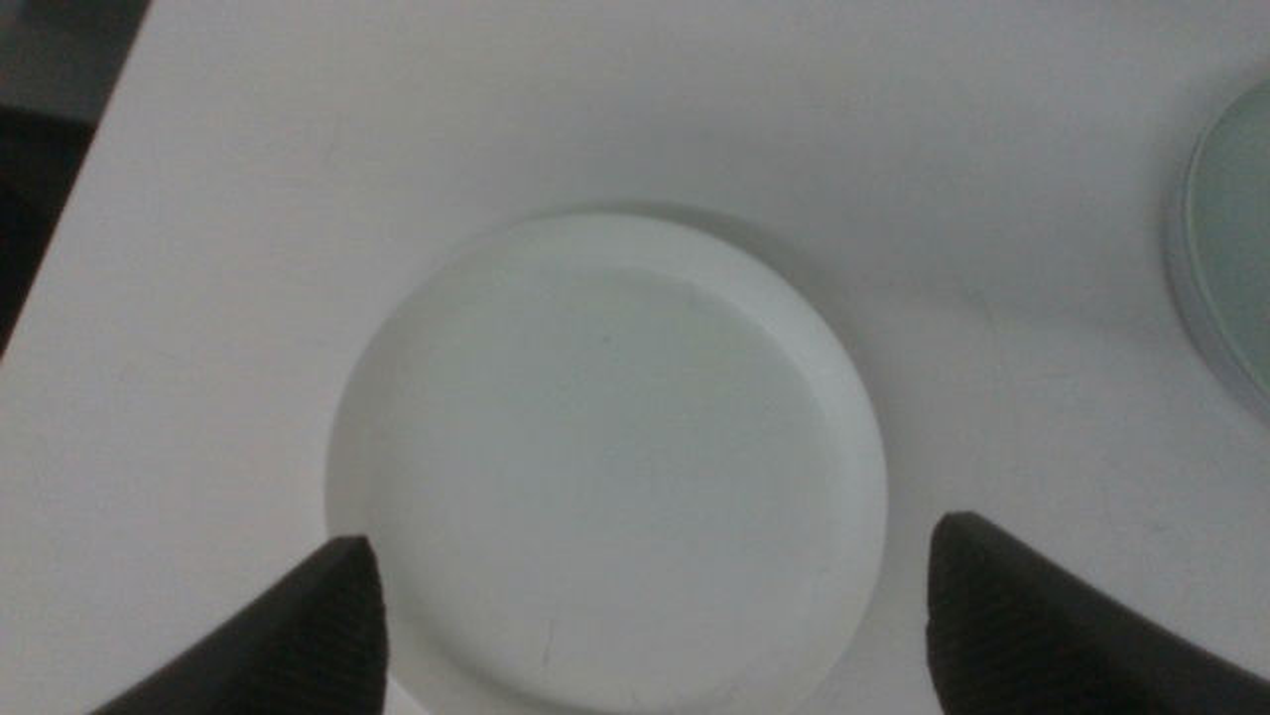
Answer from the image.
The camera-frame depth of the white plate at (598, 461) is 12.1 inches.
